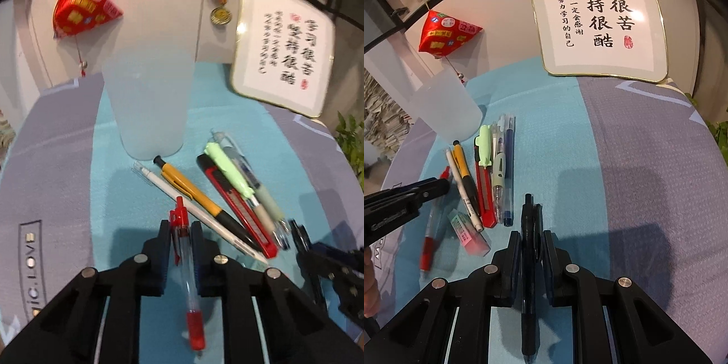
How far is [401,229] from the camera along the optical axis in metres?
0.177

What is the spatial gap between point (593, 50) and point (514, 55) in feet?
1.406

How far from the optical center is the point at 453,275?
12.7 centimetres

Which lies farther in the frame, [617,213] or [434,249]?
[434,249]

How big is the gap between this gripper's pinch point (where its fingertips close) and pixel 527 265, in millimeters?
24

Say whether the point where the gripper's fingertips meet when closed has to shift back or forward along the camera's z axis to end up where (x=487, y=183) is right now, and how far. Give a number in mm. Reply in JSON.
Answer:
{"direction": "forward", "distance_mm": 34}

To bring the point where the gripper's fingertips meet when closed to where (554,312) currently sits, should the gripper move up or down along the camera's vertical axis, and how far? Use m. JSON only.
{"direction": "down", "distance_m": 0.047}

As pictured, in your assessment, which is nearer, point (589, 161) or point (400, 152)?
point (589, 161)

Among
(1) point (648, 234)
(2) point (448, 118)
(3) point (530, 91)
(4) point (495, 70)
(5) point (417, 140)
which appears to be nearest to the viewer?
(1) point (648, 234)

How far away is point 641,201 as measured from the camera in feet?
0.394

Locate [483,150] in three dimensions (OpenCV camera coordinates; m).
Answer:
(-0.067, -0.035, 0.174)

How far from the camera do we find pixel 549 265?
0.078 meters

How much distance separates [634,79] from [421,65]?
0.758 meters

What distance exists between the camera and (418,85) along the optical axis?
0.484m

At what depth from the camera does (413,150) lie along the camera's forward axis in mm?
273

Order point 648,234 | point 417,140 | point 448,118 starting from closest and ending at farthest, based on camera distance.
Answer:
point 648,234, point 448,118, point 417,140

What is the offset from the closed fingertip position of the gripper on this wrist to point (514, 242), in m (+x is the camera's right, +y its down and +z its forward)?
(-0.008, -0.006, -0.026)

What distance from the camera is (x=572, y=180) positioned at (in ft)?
0.478

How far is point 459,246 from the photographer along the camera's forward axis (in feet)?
0.463

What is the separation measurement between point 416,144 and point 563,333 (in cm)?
39.3

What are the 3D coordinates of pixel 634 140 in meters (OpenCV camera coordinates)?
(0.086, -0.041, 0.149)

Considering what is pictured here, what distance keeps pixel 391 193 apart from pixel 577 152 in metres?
0.201

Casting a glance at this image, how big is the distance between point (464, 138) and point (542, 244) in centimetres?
19.4

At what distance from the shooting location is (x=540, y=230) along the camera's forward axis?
0.126m

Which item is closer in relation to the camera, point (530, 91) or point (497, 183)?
point (497, 183)

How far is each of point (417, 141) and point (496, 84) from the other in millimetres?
203

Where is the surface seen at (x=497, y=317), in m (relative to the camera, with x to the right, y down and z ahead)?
(-0.036, 0.106, 0.100)
